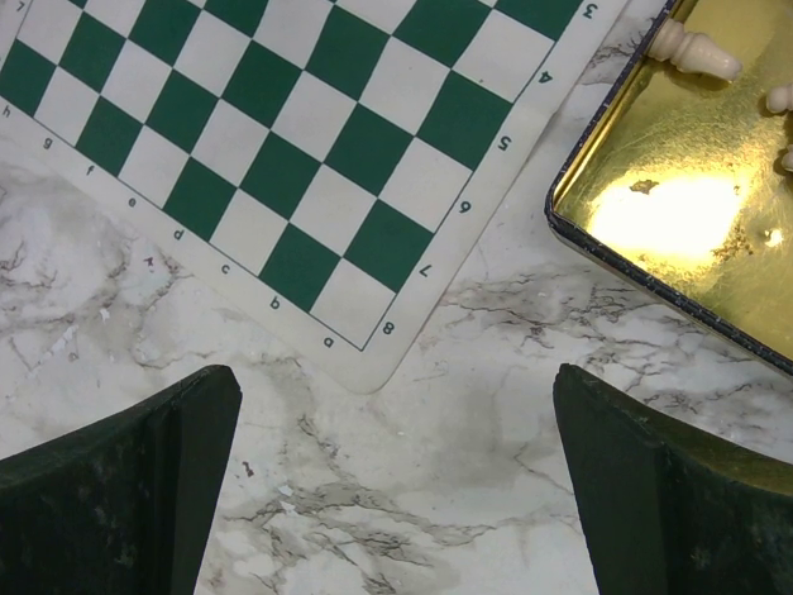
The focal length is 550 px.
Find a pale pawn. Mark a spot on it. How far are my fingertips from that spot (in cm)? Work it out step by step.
Where the fingertips would meet: at (393, 376), depth ≈ 14.9 cm
Pale pawn: at (683, 47), depth ≈ 23.6 cm
Ahead = object depth − fingertip depth = 23.6 − 14.9 = 8.7 cm
Right of the fingertips ≈ 12.3 cm
Down from the fingertips ≈ -13.2 cm
Total distance = √(ahead² + right² + down²) = √(8.7² + 12.3² + (-13.2)²) = 20.0 cm
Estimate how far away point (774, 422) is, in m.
0.25
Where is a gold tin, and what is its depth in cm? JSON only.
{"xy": [676, 201], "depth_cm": 25.4}
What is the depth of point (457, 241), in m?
0.28
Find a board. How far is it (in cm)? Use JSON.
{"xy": [304, 133], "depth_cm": 29.9}
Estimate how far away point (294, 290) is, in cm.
30.6
